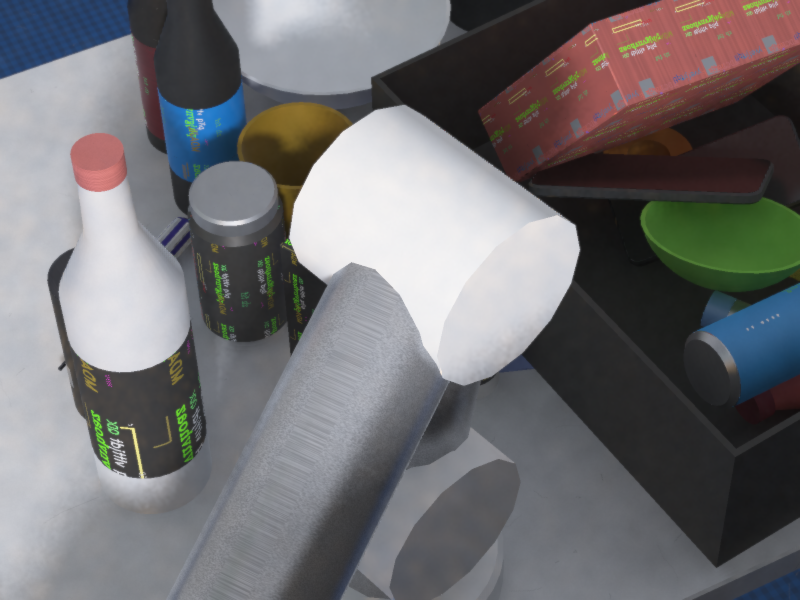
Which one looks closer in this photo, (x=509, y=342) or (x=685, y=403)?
(x=509, y=342)

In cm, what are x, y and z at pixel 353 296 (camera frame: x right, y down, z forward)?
(-2.5, -0.2, 110.8)

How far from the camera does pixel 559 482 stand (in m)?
1.393

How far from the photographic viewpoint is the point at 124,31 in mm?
2657

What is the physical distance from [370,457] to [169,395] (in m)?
0.247

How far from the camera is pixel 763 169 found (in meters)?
1.450

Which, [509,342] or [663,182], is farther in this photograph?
[663,182]

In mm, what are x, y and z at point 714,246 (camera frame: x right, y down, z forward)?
(216, -37, 1440)

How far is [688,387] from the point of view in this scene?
143.7 centimetres

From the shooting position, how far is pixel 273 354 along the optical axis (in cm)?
147.0

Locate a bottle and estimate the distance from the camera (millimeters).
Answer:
(132, 344), 1251 millimeters

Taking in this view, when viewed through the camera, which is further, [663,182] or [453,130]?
[453,130]

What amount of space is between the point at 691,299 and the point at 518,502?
213 millimetres

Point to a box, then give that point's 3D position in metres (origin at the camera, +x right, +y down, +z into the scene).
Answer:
[640, 78], at (0.155, -0.143, 1.355)

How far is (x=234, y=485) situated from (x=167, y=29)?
44.8 cm

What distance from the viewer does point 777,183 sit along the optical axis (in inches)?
58.34

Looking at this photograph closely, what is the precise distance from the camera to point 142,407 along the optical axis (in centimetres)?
129.7

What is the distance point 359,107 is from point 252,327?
0.820 ft

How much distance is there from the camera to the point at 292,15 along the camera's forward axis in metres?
1.686
